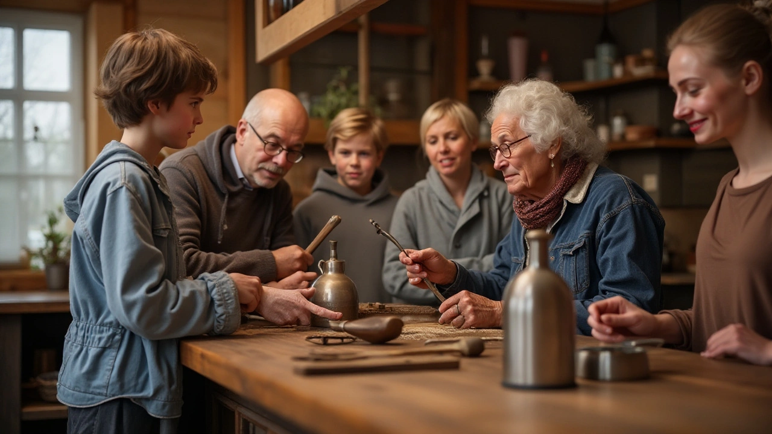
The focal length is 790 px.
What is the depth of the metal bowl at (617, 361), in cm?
137.7
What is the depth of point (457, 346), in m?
1.626
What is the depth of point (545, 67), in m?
6.090
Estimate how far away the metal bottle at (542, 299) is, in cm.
126.1
